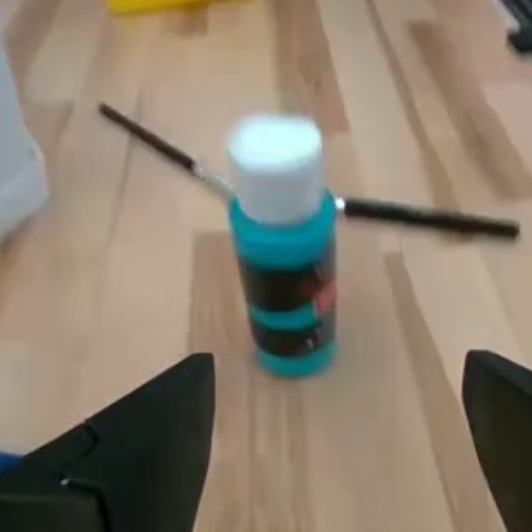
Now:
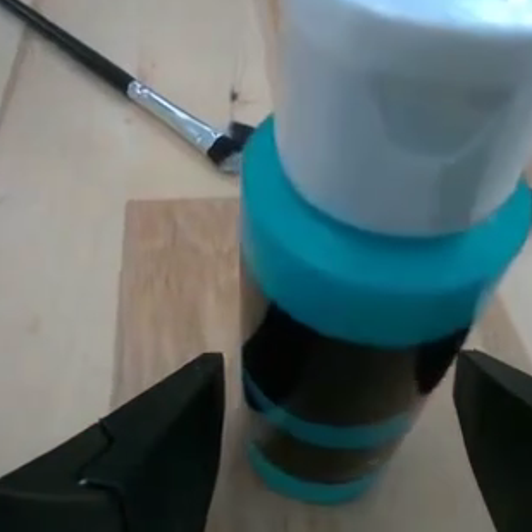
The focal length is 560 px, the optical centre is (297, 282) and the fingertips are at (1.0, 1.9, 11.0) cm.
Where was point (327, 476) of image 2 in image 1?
[294, 351]
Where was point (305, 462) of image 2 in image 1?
[277, 341]
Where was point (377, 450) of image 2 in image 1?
[314, 328]
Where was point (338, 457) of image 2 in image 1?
[293, 335]
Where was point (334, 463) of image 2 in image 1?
[294, 340]
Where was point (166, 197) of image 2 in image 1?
[216, 229]
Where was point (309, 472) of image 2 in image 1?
[283, 350]
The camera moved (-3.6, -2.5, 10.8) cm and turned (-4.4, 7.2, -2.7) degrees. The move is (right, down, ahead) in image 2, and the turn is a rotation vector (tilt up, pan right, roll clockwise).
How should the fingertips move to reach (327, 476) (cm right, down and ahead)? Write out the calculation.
In image 1: (294, 351)
Lens distortion: small
Corrected for the turn = (294, 351) rotated by (4.4, -7.2, 2.7) degrees = (221, 306)
Parallax in y = 306 - 476 = -170 px
Pixels from centre = 306 - 282 = 24 px
Depth = (focal length · move down - pixels from centre · move ahead) / parallax = (560 · (-2.5) - 24 · 10.8) / (-170) = (-1400 - 259.2) / (-170) = -1659.2 / (-170) = 9.8 cm
Right of the camera = (x - centre x) · depth / focal length = (327 - 297) · 9.8 / 560 = 0.5 cm
Down from the camera = (y - centre y) · depth / focal length = (476 - 282) · 9.8 / 560 = 3.4 cm
Offset = (right, down, depth) - fingertips = (0.5, 3.4, 9.8) - (1.0, 1.9, 11.0) = (-0.5, 1.5, -1.2) cm
Between the fingers? yes
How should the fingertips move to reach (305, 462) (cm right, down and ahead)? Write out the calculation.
In image 1: (277, 341)
Lens distortion: small
Corrected for the turn = (277, 341) rotated by (4.4, -7.2, 2.7) degrees = (204, 296)
Parallax in y = 296 - 462 = -166 px
Pixels from centre = 296 - 282 = 14 px
Depth = (focal length · move down - pixels from centre · move ahead) / parallax = (560 · (-2.5) - 14 · 10.8) / (-166) = (-1400 - 151.2) / (-166) = -1551.2 / (-166) = 9.3 cm
Right of the camera = (x - centre x) · depth / focal length = (305 - 297) · 9.3 / 560 = 0.1 cm
Down from the camera = (y - centre y) · depth / focal length = (462 - 282) · 9.3 / 560 = 3.0 cm
Offset = (right, down, depth) - fingertips = (0.1, 3.0, 9.3) - (1.0, 1.9, 11.0) = (-0.9, 1.1, -1.7) cm
Between the fingers? yes
